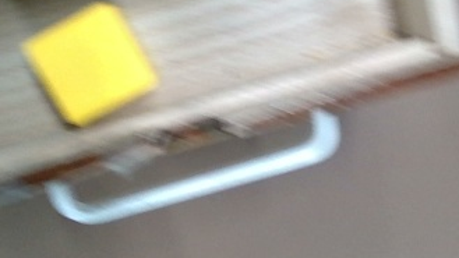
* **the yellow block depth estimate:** 11.1 inches
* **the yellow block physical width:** 2.1 inches
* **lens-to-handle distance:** 12.9 inches
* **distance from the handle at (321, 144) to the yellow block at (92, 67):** 5.5 inches
